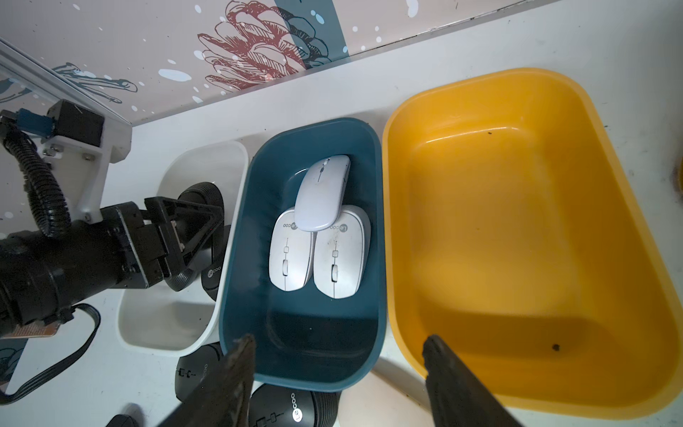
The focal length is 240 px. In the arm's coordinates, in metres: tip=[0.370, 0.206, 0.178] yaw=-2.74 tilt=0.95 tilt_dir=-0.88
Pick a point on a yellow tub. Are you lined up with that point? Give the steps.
Yellow tub: at (525, 265)
Going straight down, the gripper lands at: (389, 340)
Offset right in the picture ≈ 0.116 m
Offset up in the picture ≈ 0.057 m
Picture right, in the arm's axes = (cos(yaw), sin(yaw)) = (cos(-2.74), sin(-2.74)) = (-0.920, -0.391)
Picture up, in the arm's axes = (-sin(yaw), cos(yaw)) = (0.391, -0.920)
Move = offset right × picture right + offset up × picture up = 0.116 × (-0.920, -0.391) + 0.057 × (0.391, -0.920) = (-0.084, -0.098) m
Target = tip + move = (0.370, 0.206) + (-0.084, -0.098) = (0.286, 0.108) m
Distance to move = √((-0.084)² + (-0.098)²) = 0.129 m
Lined up (within 0.02 m)? 0.129 ≥ 0.02, so no
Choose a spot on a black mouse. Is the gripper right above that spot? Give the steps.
Black mouse: at (195, 363)
Going straight down, the gripper lands at: (389, 340)
Offset right in the picture ≈ -0.229 m
Offset up in the picture ≈ -0.029 m
Picture right, in the arm's axes = (cos(yaw), sin(yaw)) = (cos(-2.74), sin(-2.74)) = (-0.920, -0.391)
Picture up, in the arm's axes = (-sin(yaw), cos(yaw)) = (0.391, -0.920)
Move = offset right × picture right + offset up × picture up = -0.229 × (-0.920, -0.391) + (-0.029) × (0.391, -0.920) = (0.199, 0.116) m
Target = tip + move = (0.370, 0.206) + (0.199, 0.116) = (0.569, 0.322) m
Distance to move = √(0.199² + 0.116²) = 0.230 m
Lined up (within 0.02 m)? 0.230 ≥ 0.02, so no
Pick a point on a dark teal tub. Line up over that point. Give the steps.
Dark teal tub: at (318, 335)
Going straight down, the gripper lands at: (389, 340)
Offset right in the picture ≈ -0.088 m
Offset up in the picture ≈ 0.000 m
Picture right, in the arm's axes = (cos(yaw), sin(yaw)) = (cos(-2.74), sin(-2.74)) = (-0.920, -0.391)
Picture up, in the arm's axes = (-sin(yaw), cos(yaw)) = (0.391, -0.920)
Move = offset right × picture right + offset up × picture up = -0.088 × (-0.920, -0.391) + 0.000 × (0.391, -0.920) = (0.081, 0.034) m
Target = tip + move = (0.370, 0.206) + (0.081, 0.034) = (0.451, 0.240) m
Distance to move = √(0.081² + 0.034²) = 0.088 m
Already lined up (within 0.02 m)? 0.088 ≥ 0.02, so no
